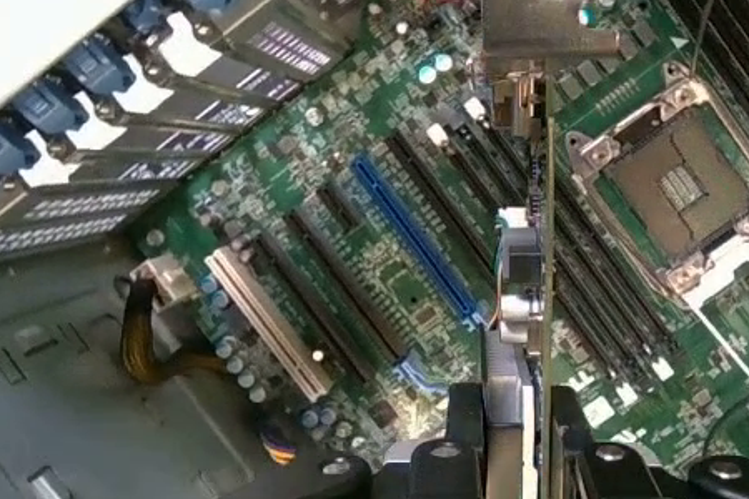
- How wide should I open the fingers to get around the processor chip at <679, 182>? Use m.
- 0.048 meters
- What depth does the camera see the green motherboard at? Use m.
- 0.309 meters
